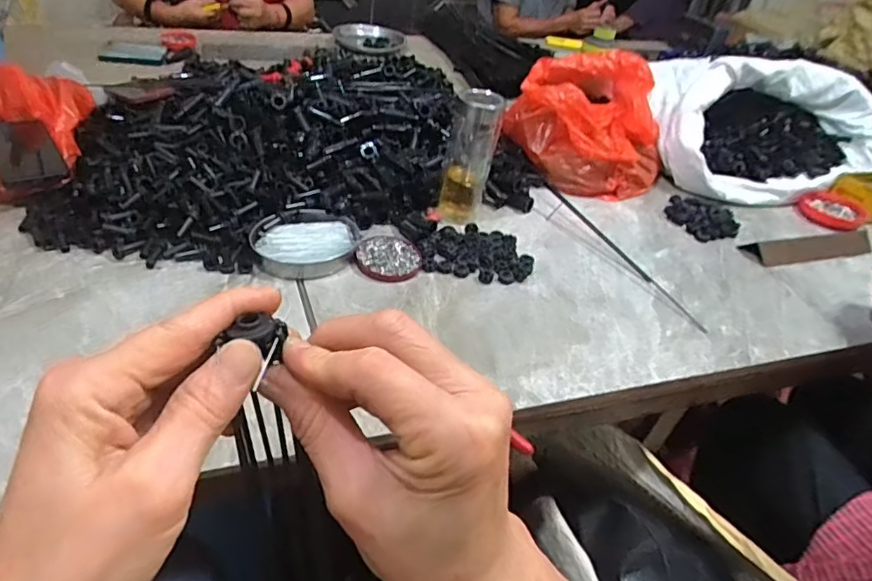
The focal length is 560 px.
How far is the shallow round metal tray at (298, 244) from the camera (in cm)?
69.7
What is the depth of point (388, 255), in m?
0.700
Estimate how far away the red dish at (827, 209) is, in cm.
90.6
